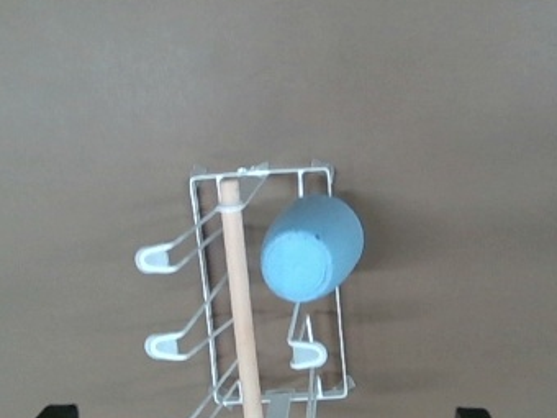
How far is pixel (235, 310) from me, looking through this camera? No need to be exact.
Answer:
Approx. 45 cm
How far is the cup at pixel (310, 248) from me, looking through this camera? No need to be exact.
Answer:
Approx. 45 cm
How far is pixel (474, 300) from me, looking through this camera? No need to be exact.
Answer:
Approx. 61 cm
How far is pixel (274, 251) from me, looking through this camera? No need to be exact.
Answer:
Approx. 45 cm
How far is pixel (77, 259) from me, looking through this camera? No need to be exact.
Answer:
Approx. 64 cm
